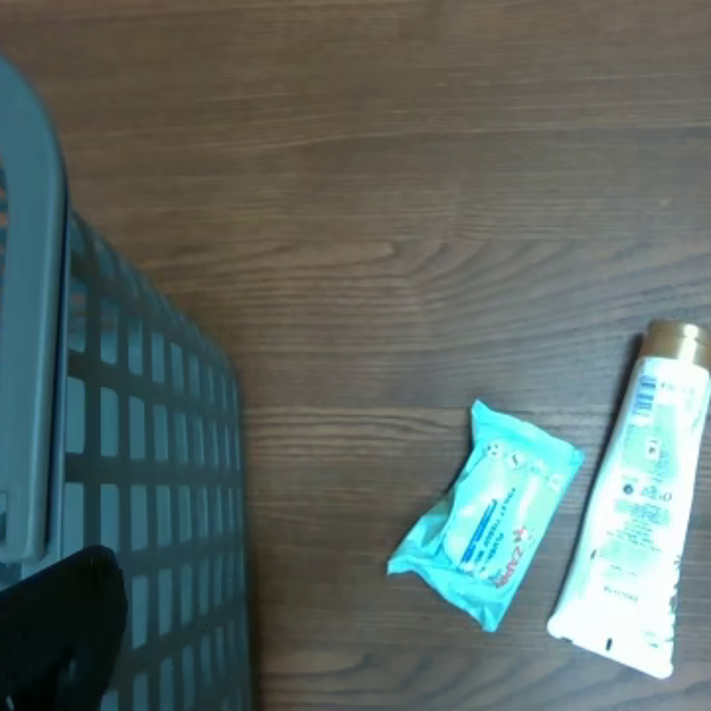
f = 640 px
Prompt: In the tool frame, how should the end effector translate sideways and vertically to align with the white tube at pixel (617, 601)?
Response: It's 10.1 cm right and 23.2 cm down.

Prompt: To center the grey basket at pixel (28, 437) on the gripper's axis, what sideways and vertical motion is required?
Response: Shift 11.1 cm left and 2.1 cm down.

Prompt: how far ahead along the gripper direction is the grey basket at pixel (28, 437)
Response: About 7.1 cm.

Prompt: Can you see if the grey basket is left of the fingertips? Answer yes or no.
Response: Yes

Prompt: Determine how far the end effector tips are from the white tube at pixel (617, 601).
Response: The white tube is 33.1 cm away.

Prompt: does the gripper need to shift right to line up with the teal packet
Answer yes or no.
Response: Yes

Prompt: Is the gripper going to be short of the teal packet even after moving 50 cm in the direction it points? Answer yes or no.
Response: No

